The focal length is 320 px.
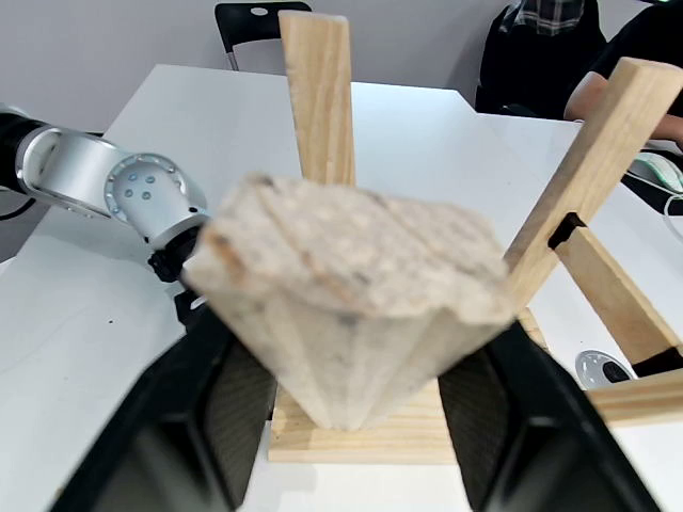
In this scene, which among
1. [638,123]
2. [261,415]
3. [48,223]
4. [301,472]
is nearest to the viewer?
[261,415]

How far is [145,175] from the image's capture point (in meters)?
0.24

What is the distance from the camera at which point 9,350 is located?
0.834 ft

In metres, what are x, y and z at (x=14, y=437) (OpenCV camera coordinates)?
(-0.225, 0.113, 0.214)

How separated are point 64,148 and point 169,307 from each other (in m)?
0.15

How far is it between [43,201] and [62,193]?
32 mm

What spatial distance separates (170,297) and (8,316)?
13.2 centimetres

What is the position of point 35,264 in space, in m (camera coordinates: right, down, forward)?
(-0.299, -0.007, 0.310)

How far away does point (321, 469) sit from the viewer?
0.21 m

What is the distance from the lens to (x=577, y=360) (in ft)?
0.91

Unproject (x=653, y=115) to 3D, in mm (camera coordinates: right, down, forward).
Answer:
(151, -77, 156)

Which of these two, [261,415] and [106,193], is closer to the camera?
[261,415]

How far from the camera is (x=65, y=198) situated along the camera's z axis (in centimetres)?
25.4

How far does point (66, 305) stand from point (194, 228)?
145 mm

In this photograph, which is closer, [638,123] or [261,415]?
[261,415]

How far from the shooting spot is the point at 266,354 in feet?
0.22

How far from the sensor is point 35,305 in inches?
11.11

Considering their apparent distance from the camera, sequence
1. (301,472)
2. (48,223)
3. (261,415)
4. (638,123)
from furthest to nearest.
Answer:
(48,223)
(301,472)
(638,123)
(261,415)

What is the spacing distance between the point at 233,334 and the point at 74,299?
0.31m

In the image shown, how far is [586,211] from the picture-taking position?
19.5 centimetres

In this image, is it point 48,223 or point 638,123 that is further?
point 48,223

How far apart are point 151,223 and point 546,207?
0.876ft

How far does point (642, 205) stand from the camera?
17.98 inches
